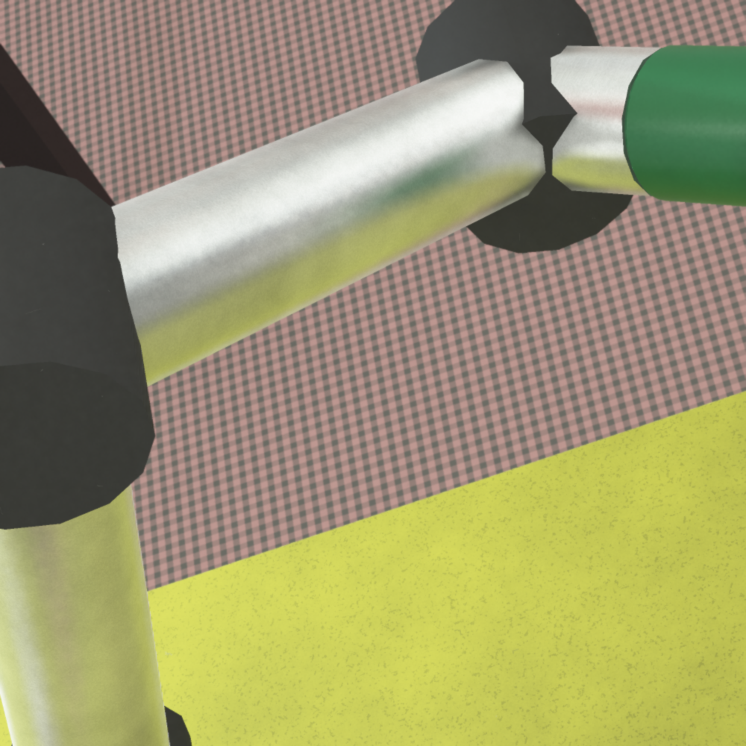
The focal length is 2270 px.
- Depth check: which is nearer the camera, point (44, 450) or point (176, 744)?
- Point (44, 450)
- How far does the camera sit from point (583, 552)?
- 107.8 centimeters
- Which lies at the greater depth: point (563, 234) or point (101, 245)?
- Point (563, 234)
